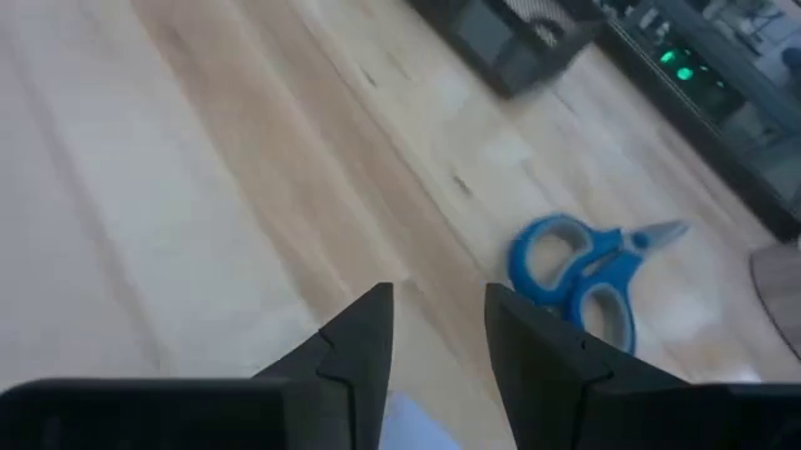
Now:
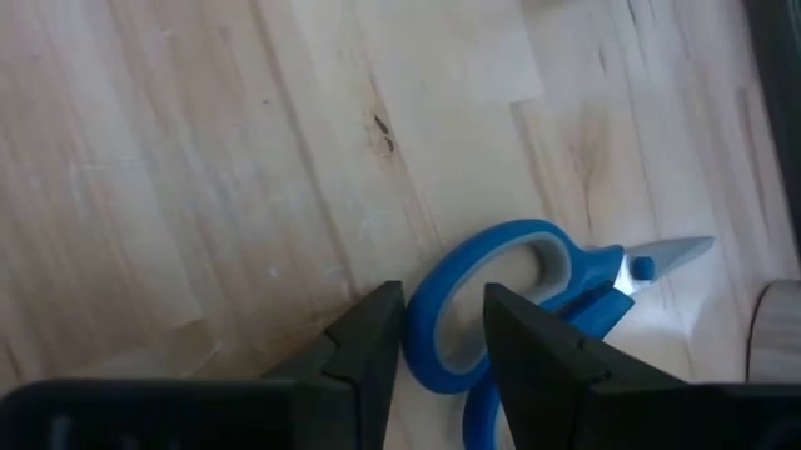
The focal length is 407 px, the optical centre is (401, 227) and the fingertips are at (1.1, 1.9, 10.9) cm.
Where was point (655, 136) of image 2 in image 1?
[612, 169]
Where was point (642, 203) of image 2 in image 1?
[622, 205]
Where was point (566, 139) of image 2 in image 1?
[558, 175]
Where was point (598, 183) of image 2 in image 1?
[589, 196]
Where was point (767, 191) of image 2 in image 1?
[716, 194]
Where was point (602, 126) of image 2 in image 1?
[578, 167]
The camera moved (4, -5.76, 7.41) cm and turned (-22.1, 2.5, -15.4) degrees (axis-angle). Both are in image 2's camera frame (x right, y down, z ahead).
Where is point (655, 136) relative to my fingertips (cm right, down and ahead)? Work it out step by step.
Same point in image 1: (612, 169)
Lens distortion: small
With the camera's turn undone = (612, 169) rotated by (22.1, -2.5, 15.4) degrees = (642, 62)
Disparity in y = 62 - 136 = -74 px
Pixels from centre = 62 - 227 = -165 px
Depth = (focal length * move down - pixels from centre * move ahead) / disparity = (407 * (-5.76) - (-165) * 7.41) / (-74) = (-2344.32 - (-1222.65)) / (-74) = -1121.67 / (-74) = 15.2 cm
Right of the camera = (x - centre x) * depth / focal length = (655 - 401) * 15.2 / 407 = 9.5 cm
Down from the camera = (y - centre y) * depth / focal length = (136 - 227) * 15.2 / 407 = -3.4 cm
Offset = (right, down, depth) - fingertips = (9.5, -3.4, 15.2) - (1.1, 1.9, 10.9) = (8.4, -5.3, 4.3) cm
Between the fingers? no
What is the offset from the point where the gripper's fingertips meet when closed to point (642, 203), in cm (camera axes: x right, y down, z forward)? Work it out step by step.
Same point in image 1: (622, 205)
Lens distortion: small
With the camera's turn undone = (622, 205) rotated by (22.1, -2.5, 15.4) degrees = (633, 104)
Disparity in y = 104 - 203 = -99 px
Pixels from centre = 104 - 227 = -123 px
Depth = (focal length * move down - pixels from centre * move ahead) / disparity = (407 * (-5.76) - (-123) * 7.41) / (-99) = (-2344.32 - (-911.43)) / (-99) = -1432.89 / (-99) = 14.5 cm
Right of the camera = (x - centre x) * depth / focal length = (642 - 401) * 14.5 / 407 = 8.6 cm
Down from the camera = (y - centre y) * depth / focal length = (203 - 227) * 14.5 / 407 = -0.9 cm
Offset = (right, down, depth) - fingertips = (8.6, -0.9, 14.5) - (1.1, 1.9, 10.9) = (7.5, -2.8, 3.6) cm
Between the fingers? no
